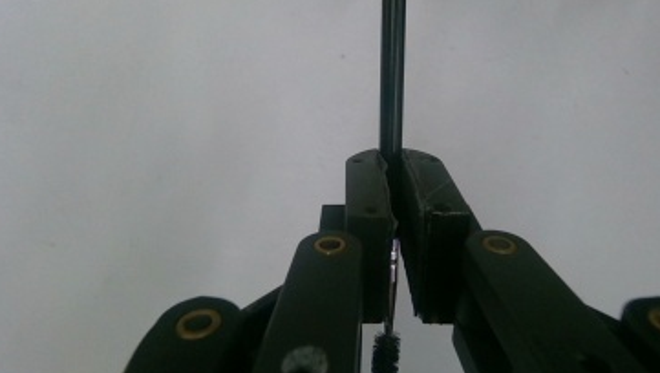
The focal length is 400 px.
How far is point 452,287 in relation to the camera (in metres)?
0.08

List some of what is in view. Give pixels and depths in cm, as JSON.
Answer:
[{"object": "stem", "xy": [392, 61], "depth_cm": 9.9}]

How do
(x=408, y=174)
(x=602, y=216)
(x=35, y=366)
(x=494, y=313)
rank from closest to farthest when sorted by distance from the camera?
(x=494, y=313) → (x=408, y=174) → (x=35, y=366) → (x=602, y=216)

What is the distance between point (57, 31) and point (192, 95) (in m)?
0.07

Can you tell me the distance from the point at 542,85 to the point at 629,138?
62 millimetres

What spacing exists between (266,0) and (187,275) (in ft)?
0.49

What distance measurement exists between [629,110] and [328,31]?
186mm

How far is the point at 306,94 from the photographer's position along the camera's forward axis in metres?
0.21

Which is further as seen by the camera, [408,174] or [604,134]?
[604,134]

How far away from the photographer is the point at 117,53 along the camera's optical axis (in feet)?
0.68

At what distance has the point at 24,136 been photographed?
0.20m

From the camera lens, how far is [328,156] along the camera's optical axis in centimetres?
20.7

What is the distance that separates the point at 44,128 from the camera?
19.6cm

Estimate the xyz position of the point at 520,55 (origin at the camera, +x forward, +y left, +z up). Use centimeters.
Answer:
(22.7, -11.3, 7.7)

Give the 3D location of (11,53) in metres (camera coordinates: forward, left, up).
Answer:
(0.201, 0.157, 0.066)

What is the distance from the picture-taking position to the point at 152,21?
0.691 feet

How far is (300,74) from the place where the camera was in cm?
21.3

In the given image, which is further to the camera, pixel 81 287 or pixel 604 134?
pixel 604 134
